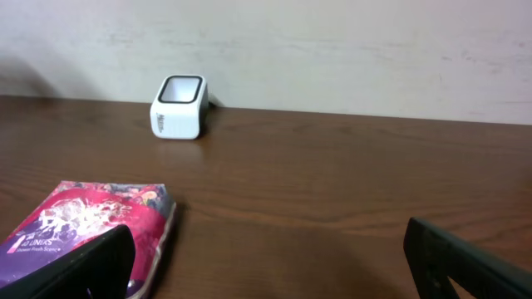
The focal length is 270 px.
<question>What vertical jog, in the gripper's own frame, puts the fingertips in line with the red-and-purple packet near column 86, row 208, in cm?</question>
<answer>down 8.7 cm</answer>
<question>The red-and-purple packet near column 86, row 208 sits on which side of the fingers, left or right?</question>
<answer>left</answer>
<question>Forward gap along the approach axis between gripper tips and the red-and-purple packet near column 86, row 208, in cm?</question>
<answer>approximately 13.5 cm</answer>
